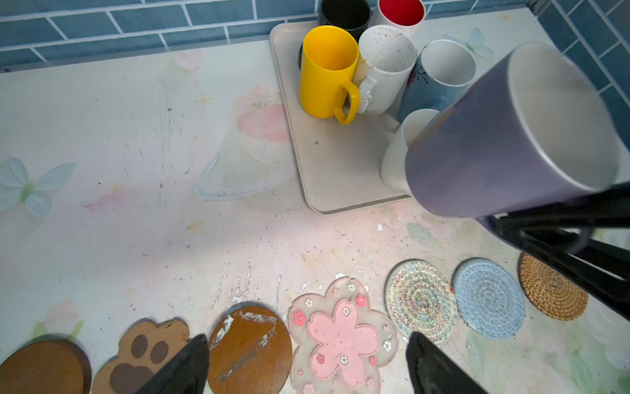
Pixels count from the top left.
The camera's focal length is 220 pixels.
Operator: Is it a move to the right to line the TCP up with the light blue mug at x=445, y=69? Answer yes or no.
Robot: yes
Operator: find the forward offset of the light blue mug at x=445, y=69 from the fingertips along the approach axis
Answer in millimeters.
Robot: 327 millimeters from the fingertips.
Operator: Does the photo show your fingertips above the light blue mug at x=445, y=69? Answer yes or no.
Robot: No.
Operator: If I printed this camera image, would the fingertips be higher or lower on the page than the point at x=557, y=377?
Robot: In the camera image, the fingertips appear higher than the point at x=557, y=377.
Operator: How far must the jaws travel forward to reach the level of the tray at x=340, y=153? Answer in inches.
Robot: 12.7 inches.
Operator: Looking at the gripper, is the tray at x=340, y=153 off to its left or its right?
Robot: From what I can see, right.
